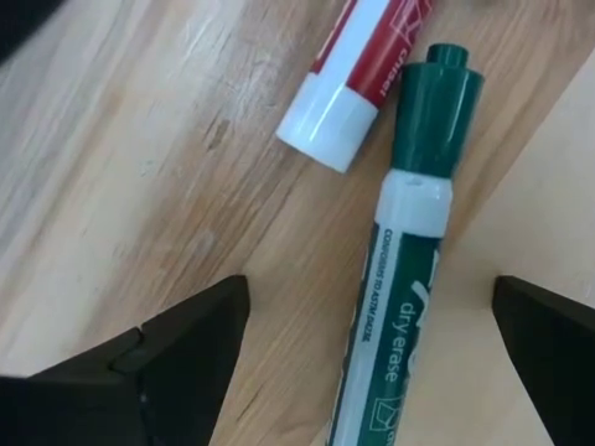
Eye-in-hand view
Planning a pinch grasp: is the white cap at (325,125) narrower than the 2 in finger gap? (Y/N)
Y
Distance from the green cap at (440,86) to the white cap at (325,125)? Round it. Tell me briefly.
That's roughly 1 in.
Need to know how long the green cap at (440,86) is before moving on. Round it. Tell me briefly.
About 1 in.
